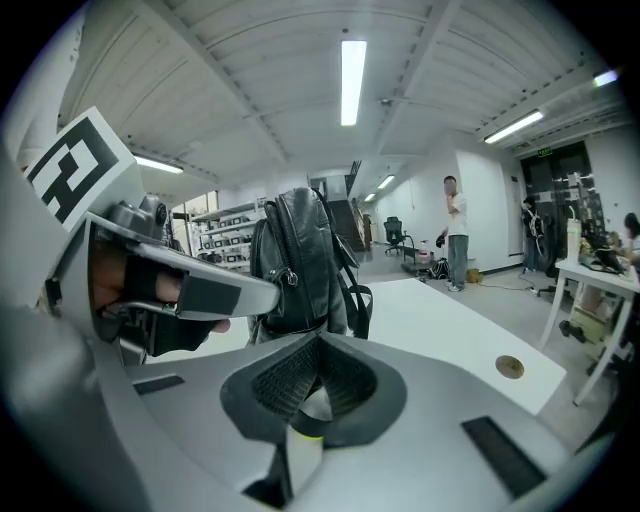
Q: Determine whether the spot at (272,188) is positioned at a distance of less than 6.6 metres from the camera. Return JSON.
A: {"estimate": true}
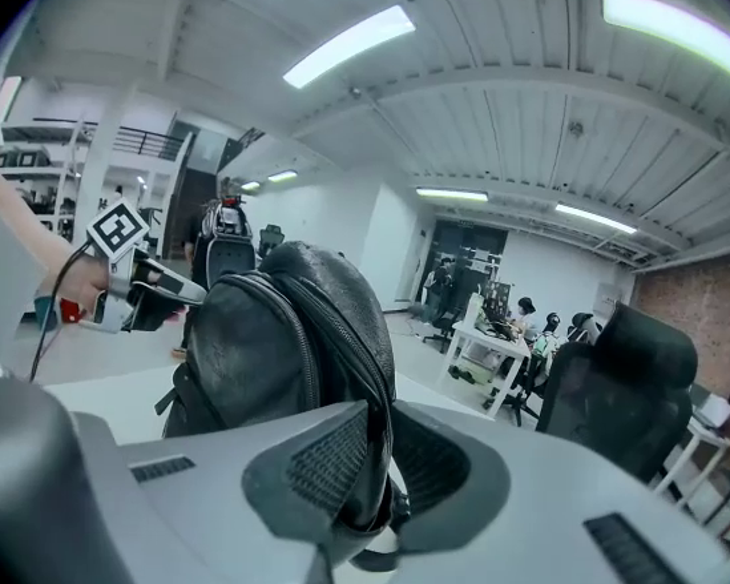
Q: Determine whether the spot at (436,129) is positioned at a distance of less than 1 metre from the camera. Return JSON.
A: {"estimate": false}
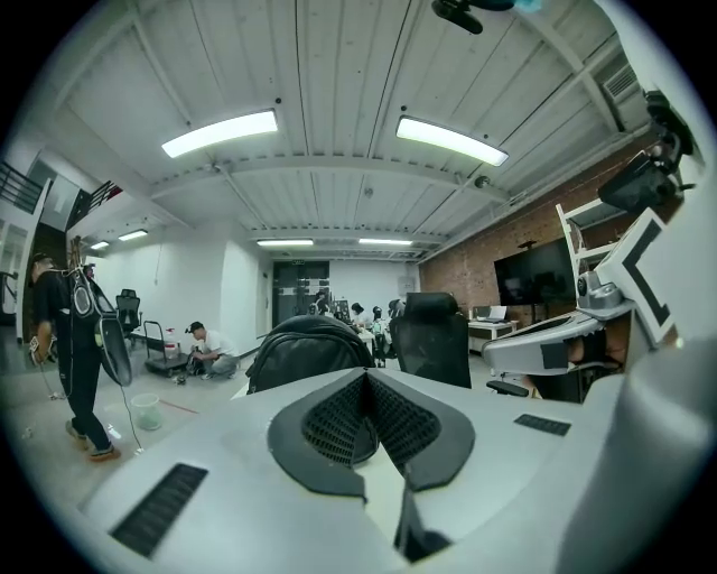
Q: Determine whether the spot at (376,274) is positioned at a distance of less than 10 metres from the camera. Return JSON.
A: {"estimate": true}
